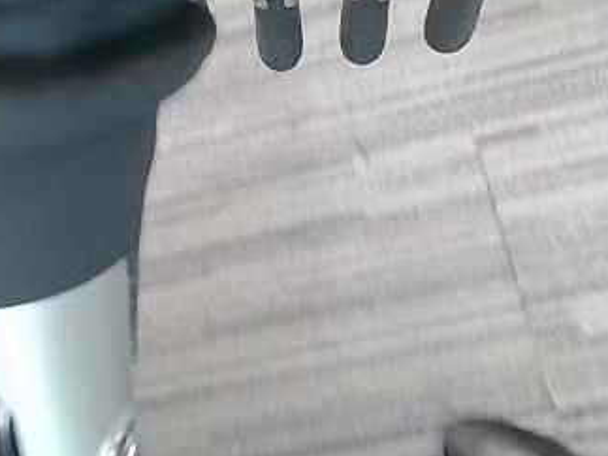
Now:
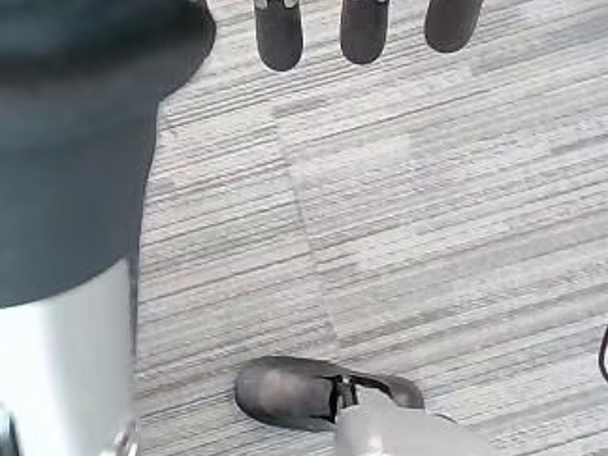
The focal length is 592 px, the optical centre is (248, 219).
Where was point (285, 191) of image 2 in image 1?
[491, 231]
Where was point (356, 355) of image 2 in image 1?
[580, 432]
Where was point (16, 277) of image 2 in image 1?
on the gripper
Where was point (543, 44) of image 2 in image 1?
out of view
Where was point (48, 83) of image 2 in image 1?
on the gripper
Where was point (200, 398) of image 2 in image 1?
out of view
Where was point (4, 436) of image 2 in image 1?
on the gripper
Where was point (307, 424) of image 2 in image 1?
out of view
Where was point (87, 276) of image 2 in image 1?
on the gripper
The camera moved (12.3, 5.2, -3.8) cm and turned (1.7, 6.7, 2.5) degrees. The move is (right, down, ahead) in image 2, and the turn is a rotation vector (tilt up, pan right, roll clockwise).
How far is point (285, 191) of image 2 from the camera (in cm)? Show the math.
In image 1: (491, 231)
Lens distortion: small
Corrected for the turn = (491, 231) rotated by (-1.7, -6.7, -2.5) degrees = (414, 239)
Disparity in x = 414 − 285 = 129 px
Pixels from centre = 414 − 248 = 166 px
Depth = (focal length × move right − pixels from centre × move ahead) ÷ disparity = (592 × 12.3 − 166 × (-3.8)) ÷ 129 = (7281.6 − (-630.8)) ÷ 129 = 7912.4 ÷ 129 = 61.3 cm
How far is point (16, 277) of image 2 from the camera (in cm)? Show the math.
In image 1: it moves with the camera, so can't triangulate
Depth ≈ 5.8 cm
